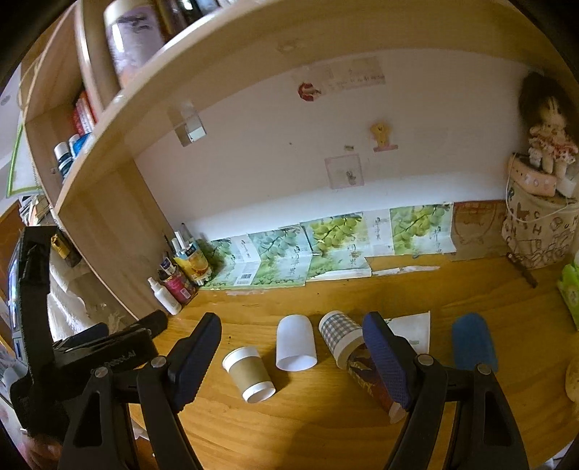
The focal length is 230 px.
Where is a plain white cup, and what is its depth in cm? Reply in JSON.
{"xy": [295, 343], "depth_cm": 33.1}
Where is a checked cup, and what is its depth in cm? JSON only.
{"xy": [340, 338], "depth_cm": 30.3}
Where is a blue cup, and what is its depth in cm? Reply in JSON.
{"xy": [471, 341], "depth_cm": 21.6}
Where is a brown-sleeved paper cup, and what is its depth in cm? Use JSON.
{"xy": [250, 374], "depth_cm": 30.6}
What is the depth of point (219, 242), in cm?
63.2
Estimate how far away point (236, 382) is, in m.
0.31
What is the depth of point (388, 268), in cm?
45.4
